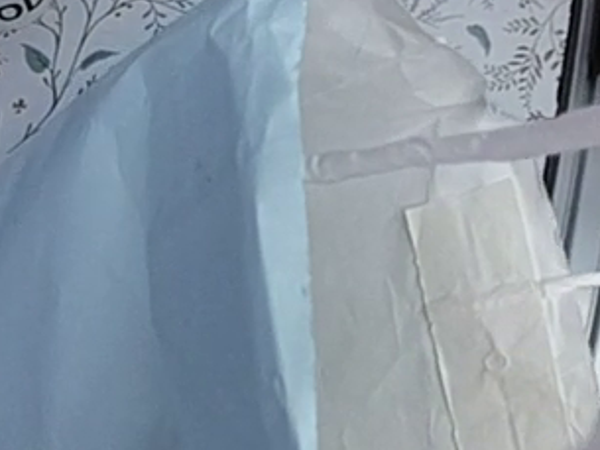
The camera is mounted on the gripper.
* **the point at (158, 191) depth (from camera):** 12.9 centimeters
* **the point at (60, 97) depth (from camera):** 42.2 centimeters
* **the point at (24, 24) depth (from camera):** 44.4 centimeters
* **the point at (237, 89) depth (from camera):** 11.6 centimeters
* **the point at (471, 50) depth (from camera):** 45.0 centimeters
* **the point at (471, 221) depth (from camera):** 21.5 centimeters
